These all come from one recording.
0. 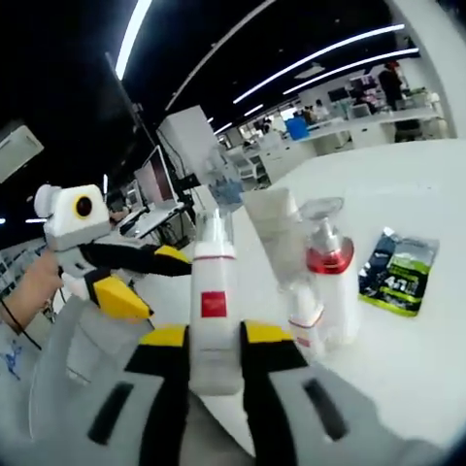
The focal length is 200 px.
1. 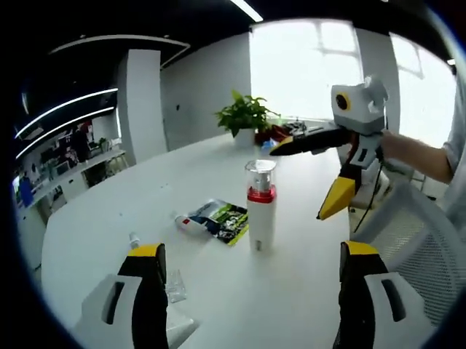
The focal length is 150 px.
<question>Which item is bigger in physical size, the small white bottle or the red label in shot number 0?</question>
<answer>small white bottle</answer>
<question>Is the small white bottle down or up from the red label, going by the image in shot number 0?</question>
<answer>down</answer>
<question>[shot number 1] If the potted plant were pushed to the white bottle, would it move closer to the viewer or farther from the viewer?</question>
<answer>closer</answer>
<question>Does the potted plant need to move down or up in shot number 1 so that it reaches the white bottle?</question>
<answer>down</answer>
